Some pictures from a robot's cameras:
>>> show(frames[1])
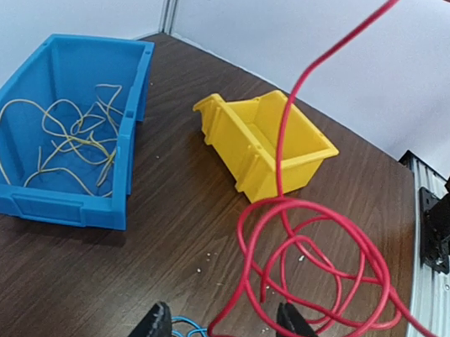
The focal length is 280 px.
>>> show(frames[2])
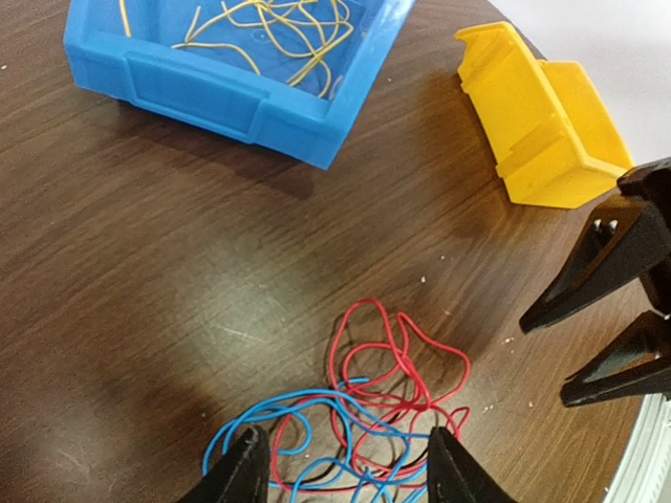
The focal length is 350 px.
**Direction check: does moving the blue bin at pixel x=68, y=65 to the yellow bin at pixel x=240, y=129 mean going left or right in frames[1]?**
Right

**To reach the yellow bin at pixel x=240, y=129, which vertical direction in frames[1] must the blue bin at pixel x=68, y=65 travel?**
Down

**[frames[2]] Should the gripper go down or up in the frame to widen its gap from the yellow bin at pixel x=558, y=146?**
Down

